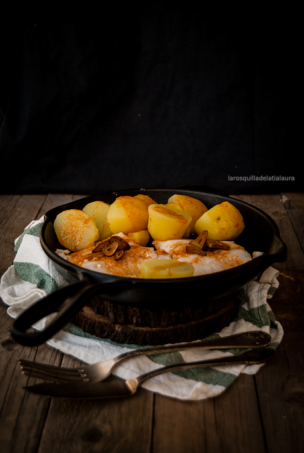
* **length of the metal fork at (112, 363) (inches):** 8
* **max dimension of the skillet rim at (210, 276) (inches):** 8
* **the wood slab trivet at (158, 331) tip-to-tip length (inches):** 6
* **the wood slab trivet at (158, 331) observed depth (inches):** 20
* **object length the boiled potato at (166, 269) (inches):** 2
